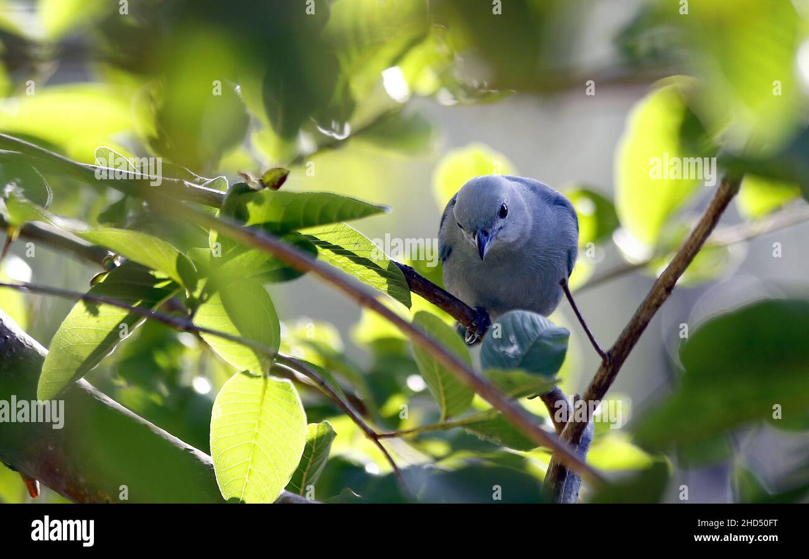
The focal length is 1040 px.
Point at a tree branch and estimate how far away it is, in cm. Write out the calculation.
Pixel: (640, 327)
Opposite edges: (545, 487), (739, 176)
Size in pixels = √((739 − 545)² + (487 − 176)²) = 367 px
Real size ≈ 17.2 cm
Distance from the camera = focal length × real size ÷ size in pixels = 1040 × 17.2 ÷ 367 = 48.7 cm
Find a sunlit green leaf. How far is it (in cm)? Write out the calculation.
Pixel: (655, 164)
Opposite edges: (642, 242), (666, 85)
Size in pixels = √((666 − 642)² + (242 − 85)²) = 159 px
Real size ≈ 9.2 cm
Distance from the camera = focal length × real size ÷ size in pixels = 1040 × 9.2 ÷ 159 = 60.2 cm
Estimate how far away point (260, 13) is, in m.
0.360
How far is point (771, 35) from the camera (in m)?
0.351
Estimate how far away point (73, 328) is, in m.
0.458
